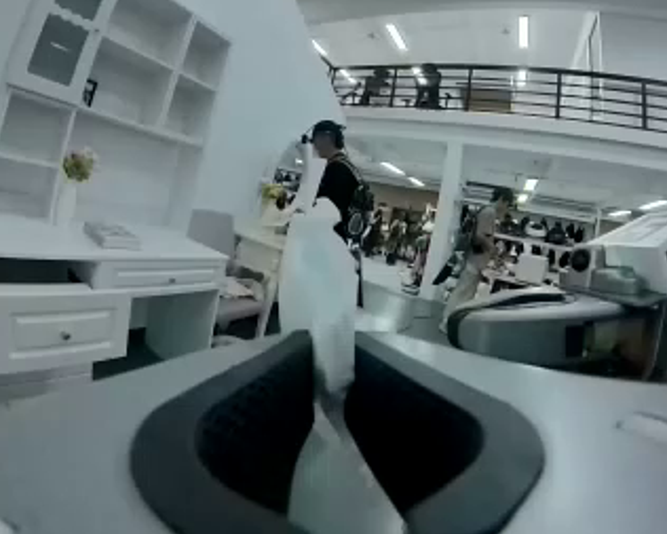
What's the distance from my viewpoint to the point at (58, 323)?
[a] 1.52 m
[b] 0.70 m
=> [b] 0.70 m
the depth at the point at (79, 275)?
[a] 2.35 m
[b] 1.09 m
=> [b] 1.09 m
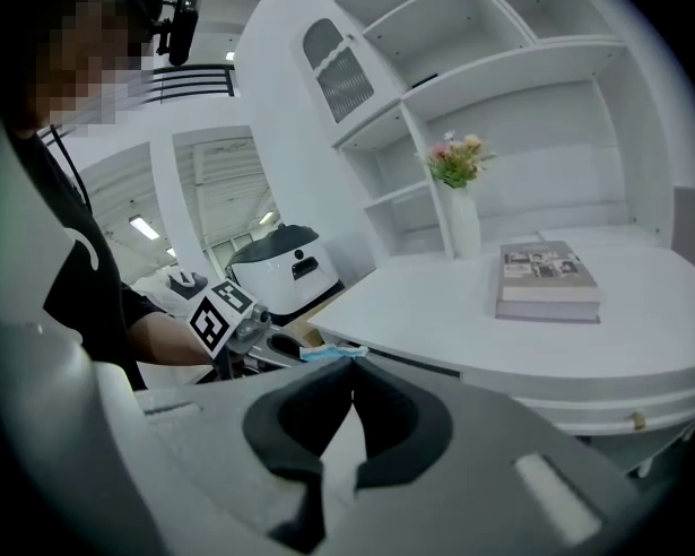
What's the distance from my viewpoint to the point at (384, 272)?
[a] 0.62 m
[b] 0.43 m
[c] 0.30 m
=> [a] 0.62 m
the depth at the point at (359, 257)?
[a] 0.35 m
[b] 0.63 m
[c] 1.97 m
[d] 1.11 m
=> [d] 1.11 m
